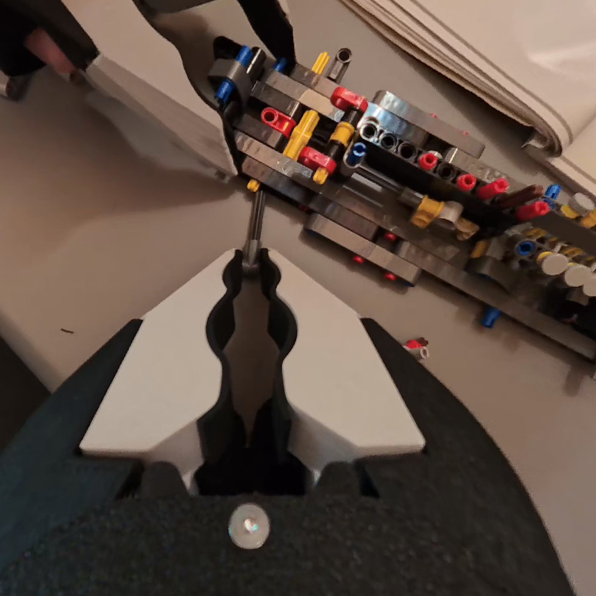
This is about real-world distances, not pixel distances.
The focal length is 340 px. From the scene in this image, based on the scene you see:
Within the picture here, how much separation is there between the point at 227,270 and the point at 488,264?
0.106 m

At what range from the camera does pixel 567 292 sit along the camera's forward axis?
0.520 feet

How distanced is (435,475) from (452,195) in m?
0.110

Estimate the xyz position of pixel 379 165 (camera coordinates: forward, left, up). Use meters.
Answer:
(0.146, -0.032, 0.055)

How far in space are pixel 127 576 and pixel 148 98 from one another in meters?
0.122

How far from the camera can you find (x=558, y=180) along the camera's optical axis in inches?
7.15

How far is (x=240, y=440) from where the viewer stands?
146mm

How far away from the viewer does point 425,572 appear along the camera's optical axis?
0.048 meters

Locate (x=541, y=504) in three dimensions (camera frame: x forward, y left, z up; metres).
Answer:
(0.166, -0.102, -0.089)

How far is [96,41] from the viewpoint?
0.088 meters

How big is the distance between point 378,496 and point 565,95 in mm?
194

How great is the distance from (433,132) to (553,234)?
0.208ft

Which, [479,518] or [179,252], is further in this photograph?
[179,252]

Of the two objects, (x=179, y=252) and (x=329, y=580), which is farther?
(x=179, y=252)

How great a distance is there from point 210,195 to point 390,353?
10.8 centimetres

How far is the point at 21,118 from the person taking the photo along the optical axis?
14.0 cm

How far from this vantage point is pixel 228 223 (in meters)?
0.153

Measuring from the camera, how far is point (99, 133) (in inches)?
5.72

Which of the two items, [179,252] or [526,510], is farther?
[179,252]

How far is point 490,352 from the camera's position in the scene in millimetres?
169

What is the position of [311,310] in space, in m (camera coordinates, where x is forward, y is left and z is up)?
(0.100, -0.003, -0.003)
